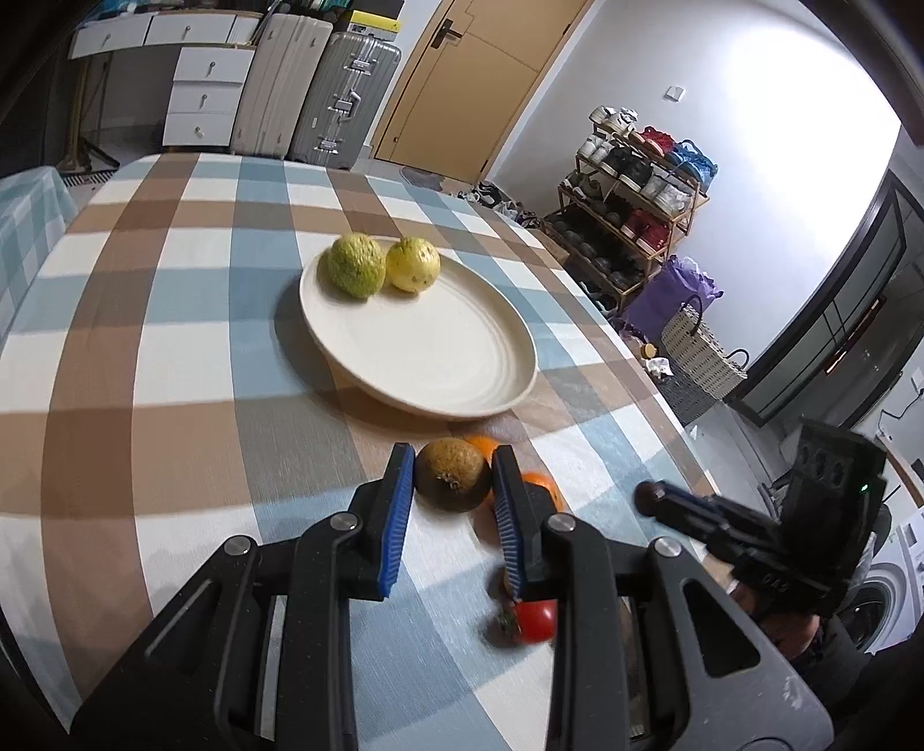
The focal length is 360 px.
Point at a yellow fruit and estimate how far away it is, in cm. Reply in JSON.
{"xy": [412, 264], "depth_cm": 32.8}
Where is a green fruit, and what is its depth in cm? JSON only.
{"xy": [356, 264], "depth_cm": 28.8}
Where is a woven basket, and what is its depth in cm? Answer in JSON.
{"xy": [702, 353], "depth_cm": 108.7}
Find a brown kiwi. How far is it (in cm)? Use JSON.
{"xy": [452, 475], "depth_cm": 11.3}
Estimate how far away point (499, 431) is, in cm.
29.5
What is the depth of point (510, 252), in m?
0.60
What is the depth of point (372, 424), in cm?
24.4
